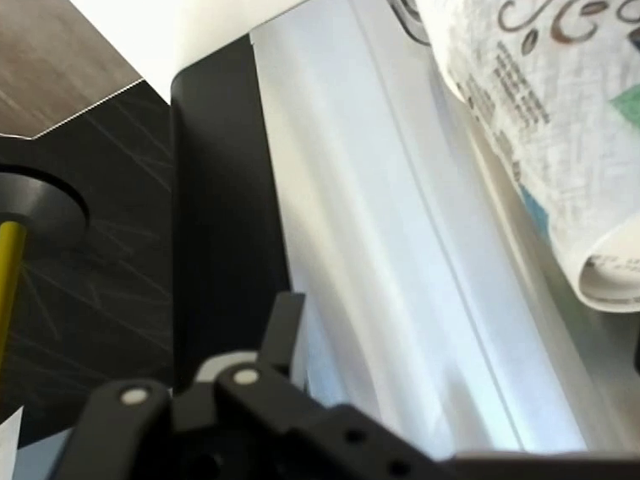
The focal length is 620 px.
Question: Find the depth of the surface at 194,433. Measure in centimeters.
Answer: 11.2

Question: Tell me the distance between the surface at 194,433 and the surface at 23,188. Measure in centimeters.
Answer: 164.0

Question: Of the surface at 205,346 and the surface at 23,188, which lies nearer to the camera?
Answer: surface at 205,346

